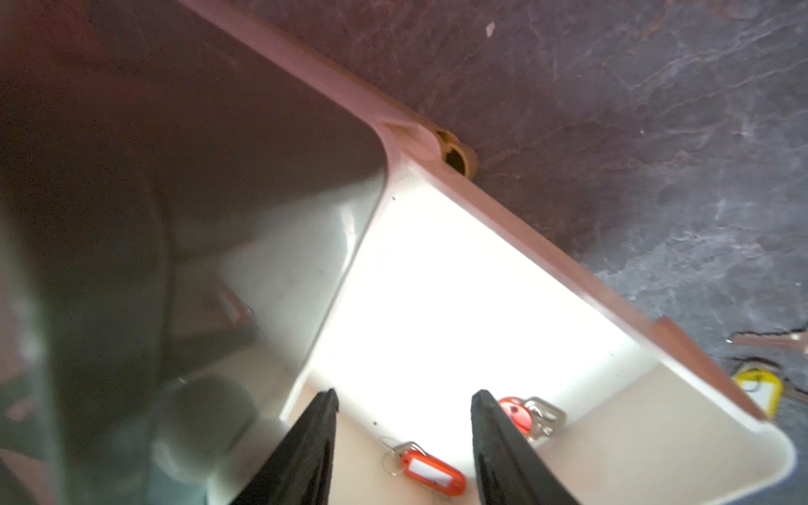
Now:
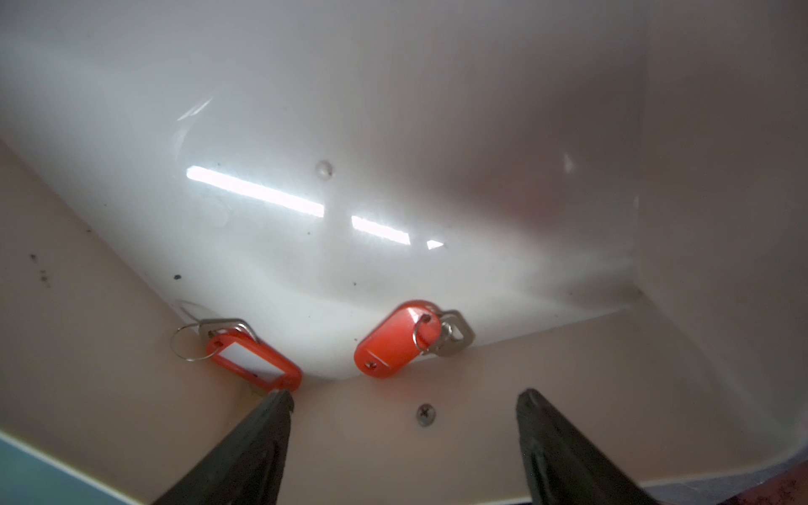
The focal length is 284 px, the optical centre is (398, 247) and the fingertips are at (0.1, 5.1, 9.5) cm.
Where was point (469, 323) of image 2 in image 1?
[552, 404]
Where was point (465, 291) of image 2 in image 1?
[533, 379]
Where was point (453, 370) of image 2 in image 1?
[559, 448]
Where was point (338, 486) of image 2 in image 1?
out of view
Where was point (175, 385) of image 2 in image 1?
[391, 493]
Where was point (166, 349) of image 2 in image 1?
[381, 469]
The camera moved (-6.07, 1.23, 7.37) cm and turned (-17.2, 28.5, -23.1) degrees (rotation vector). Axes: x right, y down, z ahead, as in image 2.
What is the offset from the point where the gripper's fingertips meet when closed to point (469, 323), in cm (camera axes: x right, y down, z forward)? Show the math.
Match in image 1: (552, 404)
Lens distortion: small
Corrected for the turn = (552, 404) rotated by (17.2, -28.5, 23.1) degrees = (350, 311)
Disparity in x = 350 - 469 = -119 px
Pixels from centre = 350 - 398 = -48 px
Depth = (focal length * move right - pixels from centre * move ahead) / disparity = (284 * (-6.07) - (-48) * 7.37) / (-119) = (-1723.88 - (-353.76)) / (-119) = -1370.12 / (-119) = 11.5 cm
Right of the camera ~ 2.8 cm
Down from the camera ~ 2.9 cm
Offset = (right, down, depth) - fingertips = (2.8, 2.9, 11.5) - (0.1, 5.1, 9.5) = (2.7, -2.2, 2.0) cm
Between the fingers? no
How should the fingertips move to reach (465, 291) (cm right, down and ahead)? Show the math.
Match in image 1: (533, 379)
Lens distortion: small
Corrected for the turn = (533, 379) rotated by (17.2, -28.5, 23.1) degrees = (344, 290)
Disparity in x = 344 - 465 = -121 px
Pixels from centre = 344 - 398 = -54 px
Depth = (focal length * move right - pixels from centre * move ahead) / disparity = (284 * (-6.07) - (-54) * 7.37) / (-121) = (-1723.88 - (-397.98)) / (-121) = -1325.9 / (-121) = 11.0 cm
Right of the camera = (x - centre x) * depth / focal length = (465 - 398) * 11.0 / 284 = 2.6 cm
Down from the camera = (y - centre y) * depth / focal length = (291 - 247) * 11.0 / 284 = 1.7 cm
Offset = (right, down, depth) - fingertips = (2.6, 1.7, 11.0) - (0.1, 5.1, 9.5) = (2.5, -3.4, 1.5) cm
Between the fingers? no
